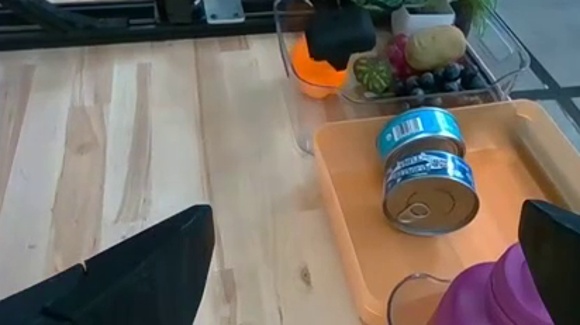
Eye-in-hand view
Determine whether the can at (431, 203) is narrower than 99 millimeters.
Yes

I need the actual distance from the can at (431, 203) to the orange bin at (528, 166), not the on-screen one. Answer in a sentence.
They're about 168 millimeters apart.

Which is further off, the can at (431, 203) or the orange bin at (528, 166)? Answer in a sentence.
It would be the orange bin.

